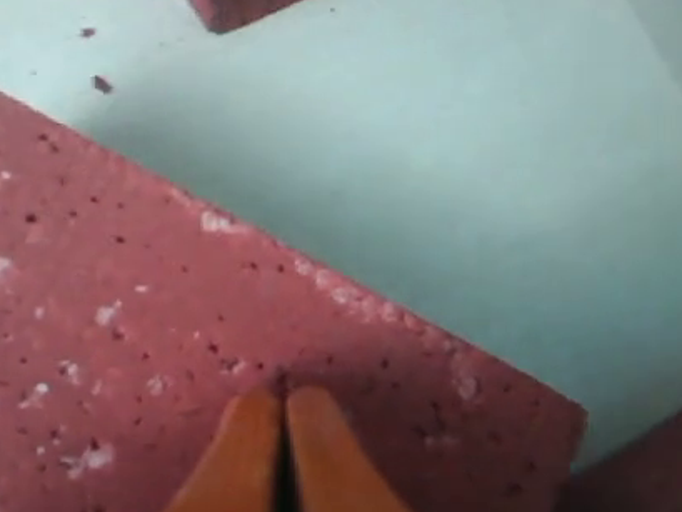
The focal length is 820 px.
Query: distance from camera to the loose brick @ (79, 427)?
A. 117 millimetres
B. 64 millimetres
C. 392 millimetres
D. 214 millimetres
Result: A
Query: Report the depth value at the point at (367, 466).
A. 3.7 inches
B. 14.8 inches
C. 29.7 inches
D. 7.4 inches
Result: A
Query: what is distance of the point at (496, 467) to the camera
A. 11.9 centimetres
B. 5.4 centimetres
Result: A
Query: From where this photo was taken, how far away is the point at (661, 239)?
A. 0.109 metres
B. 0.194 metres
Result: B
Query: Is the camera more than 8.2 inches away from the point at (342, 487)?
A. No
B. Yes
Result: A
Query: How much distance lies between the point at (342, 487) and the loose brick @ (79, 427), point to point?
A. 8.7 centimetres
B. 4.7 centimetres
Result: B
